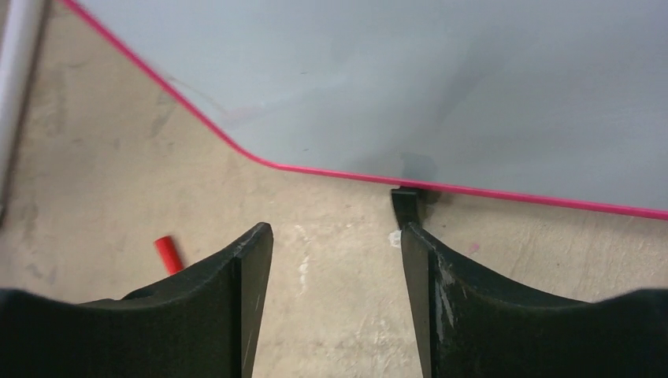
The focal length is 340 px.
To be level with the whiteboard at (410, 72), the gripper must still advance 2.0 cm.
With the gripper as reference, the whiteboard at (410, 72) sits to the right.
